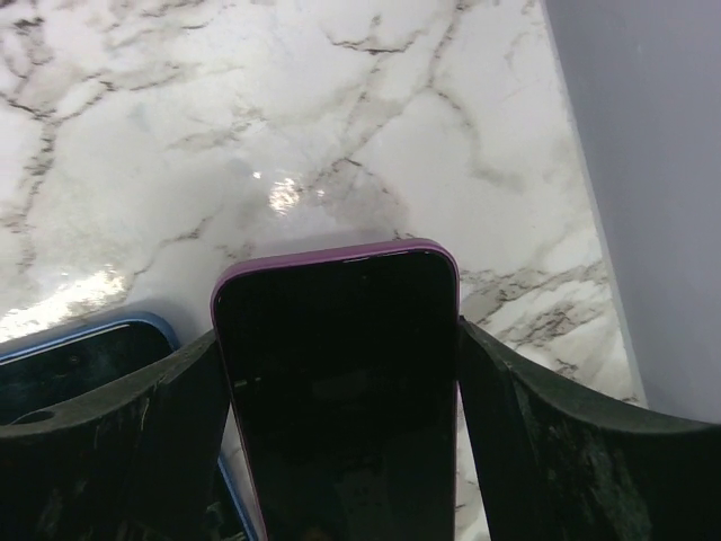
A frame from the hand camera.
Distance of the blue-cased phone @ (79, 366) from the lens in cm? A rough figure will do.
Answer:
13 centimeters.
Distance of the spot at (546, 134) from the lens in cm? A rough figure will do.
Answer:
18 centimeters.
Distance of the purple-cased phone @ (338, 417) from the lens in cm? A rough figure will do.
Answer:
14 centimeters.
